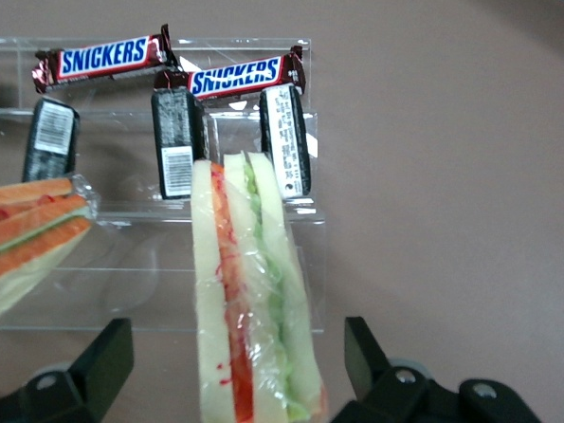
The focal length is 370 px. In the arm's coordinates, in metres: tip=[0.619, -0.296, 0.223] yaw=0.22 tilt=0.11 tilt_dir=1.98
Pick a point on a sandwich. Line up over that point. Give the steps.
Sandwich: pixel (250, 299)
Going straight down, the gripper lands at: (242, 321)
Offset right in the picture ≈ 0.003 m
Offset up in the picture ≈ 0.008 m
Picture right, in the arm's axes = (cos(yaw), sin(yaw)) = (cos(0.22), sin(0.22)) = (0.976, 0.218)
Picture up, in the arm's axes = (-sin(yaw), cos(yaw)) = (-0.218, 0.976)
Move = offset right * picture right + offset up * picture up = 0.003 * (0.976, 0.218) + 0.008 * (-0.218, 0.976) = (0.001, 0.008) m
Goal = tip + move = (0.619, -0.296) + (0.001, 0.008) = (0.620, -0.288) m
Length of the move = sqrt(0.001^2 + 0.008^2) = 0.008 m
Lined up to begin with (within 0.02 m)? 0.008 < 0.02, so yes
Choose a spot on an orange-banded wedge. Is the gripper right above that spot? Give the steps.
Orange-banded wedge: pixel (15, 244)
Going straight down, the gripper lands at: (242, 321)
Offset right in the picture ≈ -0.121 m
Offset up in the picture ≈ 0.030 m
Picture right, in the arm's axes = (cos(yaw), sin(yaw)) = (cos(0.22), sin(0.22)) = (0.976, 0.218)
Picture up, in the arm's axes = (-sin(yaw), cos(yaw)) = (-0.218, 0.976)
Move = offset right * picture right + offset up * picture up = -0.121 * (0.976, 0.218) + 0.030 * (-0.218, 0.976) = (-0.125, 0.003) m
Goal = tip + move = (0.619, -0.296) + (-0.125, 0.003) = (0.494, -0.293) m
Length of the move = sqrt((-0.125)^2 + 0.003^2) = 0.125 m
Lined up (within 0.02 m)? 0.125 >= 0.02, so no
